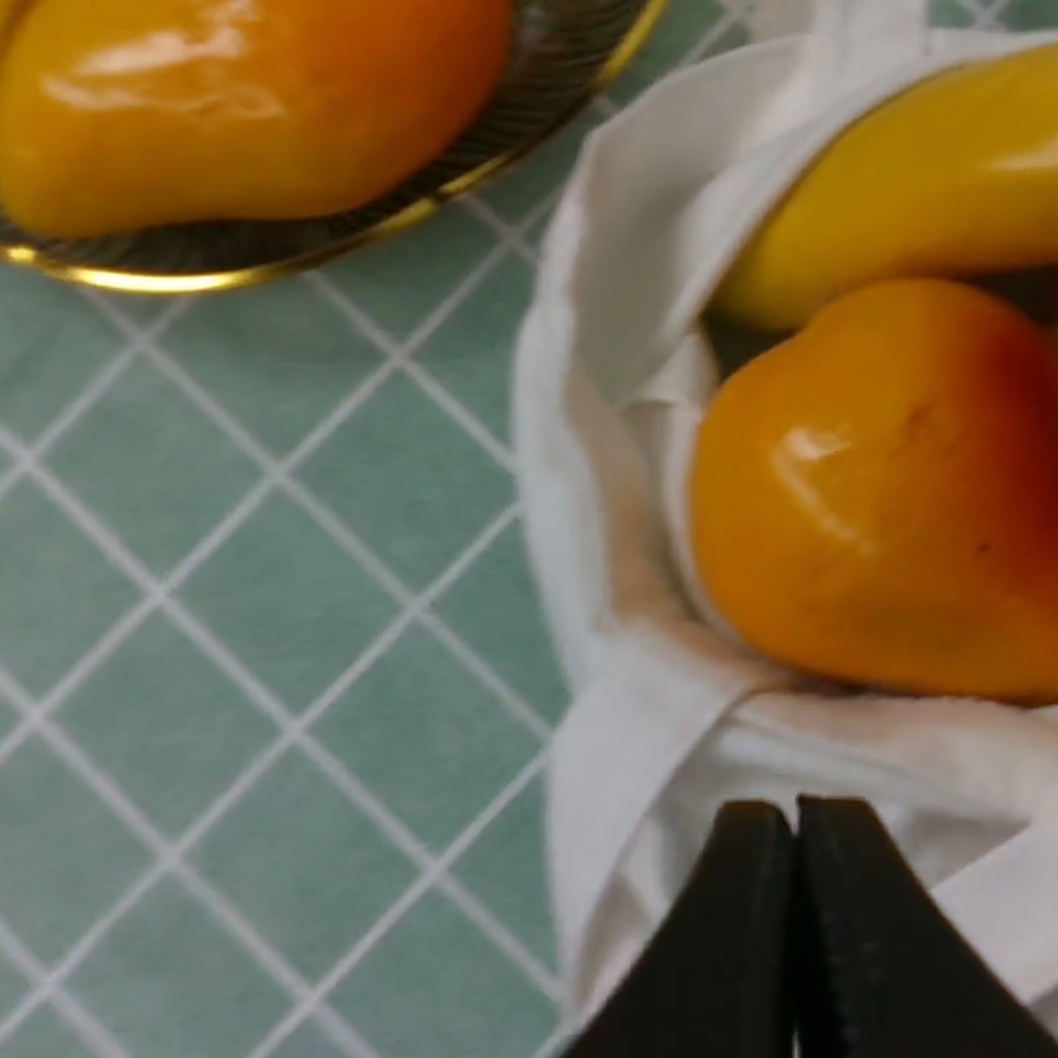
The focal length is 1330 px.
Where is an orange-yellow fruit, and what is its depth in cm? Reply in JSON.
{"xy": [897, 453], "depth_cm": 23.6}
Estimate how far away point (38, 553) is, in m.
0.308
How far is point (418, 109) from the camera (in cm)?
28.1
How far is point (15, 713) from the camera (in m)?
0.305
